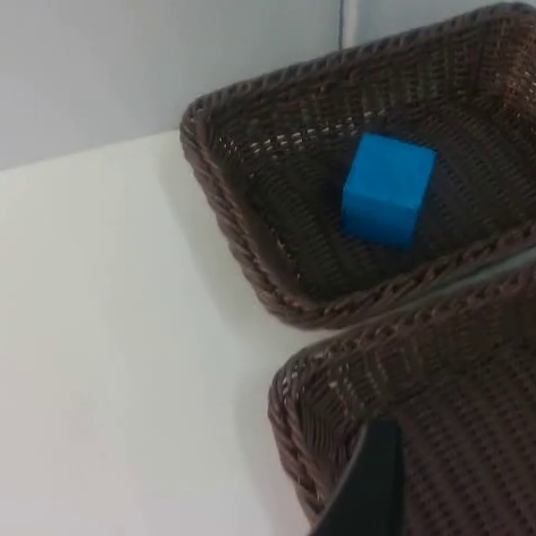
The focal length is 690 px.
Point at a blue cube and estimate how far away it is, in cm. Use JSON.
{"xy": [387, 181], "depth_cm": 43.9}
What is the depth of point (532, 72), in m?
0.532
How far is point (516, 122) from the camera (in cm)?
54.4
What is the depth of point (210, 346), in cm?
45.0
